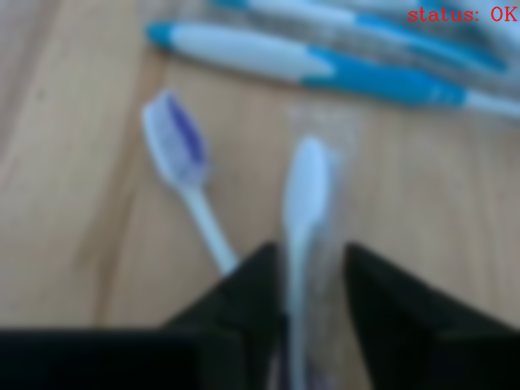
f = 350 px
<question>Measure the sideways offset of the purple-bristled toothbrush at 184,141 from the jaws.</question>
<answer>Left by 1.5 inches</answer>
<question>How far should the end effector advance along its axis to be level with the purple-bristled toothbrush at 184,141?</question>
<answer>About 0.6 inches</answer>
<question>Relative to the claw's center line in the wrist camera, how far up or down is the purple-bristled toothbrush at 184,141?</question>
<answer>Up by 1.3 inches</answer>
